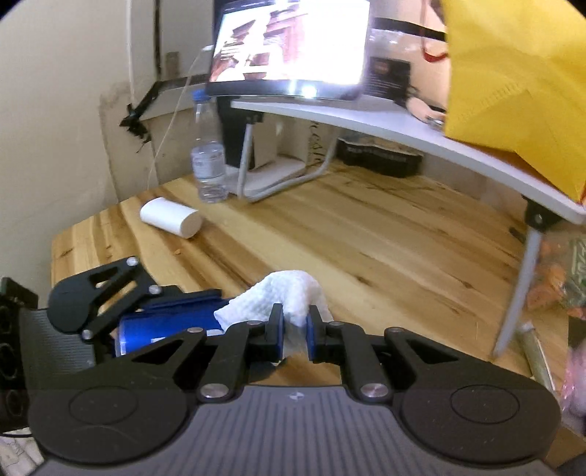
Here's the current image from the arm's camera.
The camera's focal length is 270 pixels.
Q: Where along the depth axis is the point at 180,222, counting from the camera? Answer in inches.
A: Approximately 16.0 in.
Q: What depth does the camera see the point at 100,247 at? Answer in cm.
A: Approximately 41.0 cm.
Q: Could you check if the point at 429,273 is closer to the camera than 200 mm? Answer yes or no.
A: No.
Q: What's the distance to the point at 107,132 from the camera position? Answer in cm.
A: Approximately 46.8 cm.
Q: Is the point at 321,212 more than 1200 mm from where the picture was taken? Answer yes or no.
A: No.
